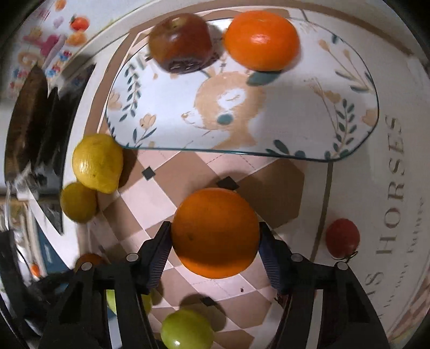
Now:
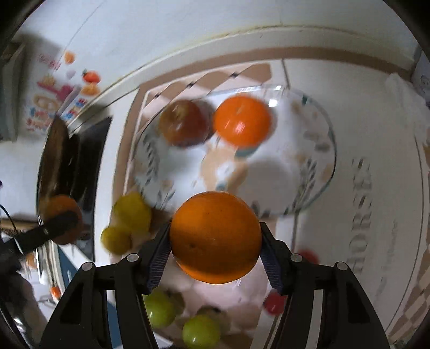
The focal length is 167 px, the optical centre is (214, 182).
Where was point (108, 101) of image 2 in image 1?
[94, 51]
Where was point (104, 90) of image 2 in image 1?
[91, 37]
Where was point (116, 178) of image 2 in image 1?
[88, 126]
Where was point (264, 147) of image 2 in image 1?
[286, 77]
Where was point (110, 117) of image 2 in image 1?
[93, 65]
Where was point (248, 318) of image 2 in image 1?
[249, 312]
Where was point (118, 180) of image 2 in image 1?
[90, 128]
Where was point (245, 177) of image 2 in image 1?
[261, 109]
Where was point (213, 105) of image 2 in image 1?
[221, 31]
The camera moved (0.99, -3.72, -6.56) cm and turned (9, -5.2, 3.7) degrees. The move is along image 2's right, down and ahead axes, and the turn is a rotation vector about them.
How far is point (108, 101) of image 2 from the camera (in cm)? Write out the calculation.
Same point in image 1: (94, 51)
Lens distortion: too large to triangulate
Estimated depth: about 37.9 cm
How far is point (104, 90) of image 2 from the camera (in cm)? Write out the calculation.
Same point in image 1: (91, 37)
Lens distortion: too large to triangulate
Estimated depth: about 33.9 cm
